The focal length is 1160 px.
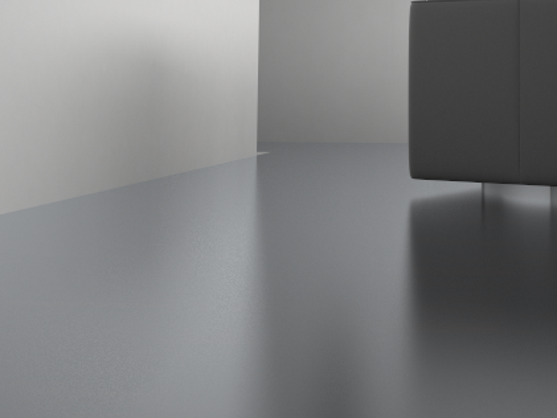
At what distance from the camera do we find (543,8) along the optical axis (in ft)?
12.0

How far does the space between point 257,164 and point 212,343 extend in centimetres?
375

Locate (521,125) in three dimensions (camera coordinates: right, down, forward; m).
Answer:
(0.78, -0.26, 3.74)

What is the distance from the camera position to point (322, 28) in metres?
7.47

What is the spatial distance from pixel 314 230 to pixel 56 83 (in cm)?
118

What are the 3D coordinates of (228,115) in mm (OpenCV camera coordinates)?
(-241, -443, 5658)

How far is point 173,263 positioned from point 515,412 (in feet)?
4.11

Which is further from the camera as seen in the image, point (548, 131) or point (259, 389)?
point (548, 131)

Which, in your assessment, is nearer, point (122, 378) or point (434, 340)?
point (122, 378)

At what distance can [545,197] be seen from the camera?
378 cm

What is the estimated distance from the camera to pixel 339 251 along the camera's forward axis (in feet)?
8.72

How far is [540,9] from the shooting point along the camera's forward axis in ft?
12.0

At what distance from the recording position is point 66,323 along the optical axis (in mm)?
1932

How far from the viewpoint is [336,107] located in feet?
24.6

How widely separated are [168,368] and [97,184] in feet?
8.54

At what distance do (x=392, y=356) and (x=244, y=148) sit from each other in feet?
14.3

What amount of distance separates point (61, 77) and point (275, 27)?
3.85 meters

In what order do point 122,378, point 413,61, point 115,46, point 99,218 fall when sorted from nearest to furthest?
point 122,378, point 99,218, point 413,61, point 115,46

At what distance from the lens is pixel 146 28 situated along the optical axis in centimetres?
452

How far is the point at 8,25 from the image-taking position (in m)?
3.45

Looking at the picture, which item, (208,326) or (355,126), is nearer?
(208,326)

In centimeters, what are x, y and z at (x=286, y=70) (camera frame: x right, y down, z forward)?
(4, -88, 755)

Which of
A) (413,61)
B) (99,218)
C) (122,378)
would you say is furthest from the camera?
(413,61)
